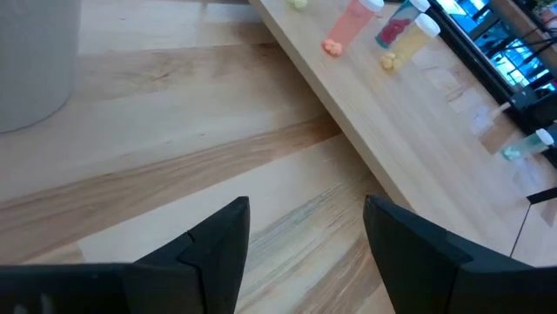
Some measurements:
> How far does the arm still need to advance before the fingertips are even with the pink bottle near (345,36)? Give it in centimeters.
20.2 centimeters from the fingertips.
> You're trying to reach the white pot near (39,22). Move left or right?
Left, no doubt.
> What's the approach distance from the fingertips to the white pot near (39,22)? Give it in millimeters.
About 46 millimeters.
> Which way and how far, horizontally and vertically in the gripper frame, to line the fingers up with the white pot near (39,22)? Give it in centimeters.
Shift 12.2 centimeters left and 7.1 centimeters up.
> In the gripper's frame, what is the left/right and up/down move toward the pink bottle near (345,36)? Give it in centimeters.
Go 5.2 centimeters right and 7.5 centimeters up.
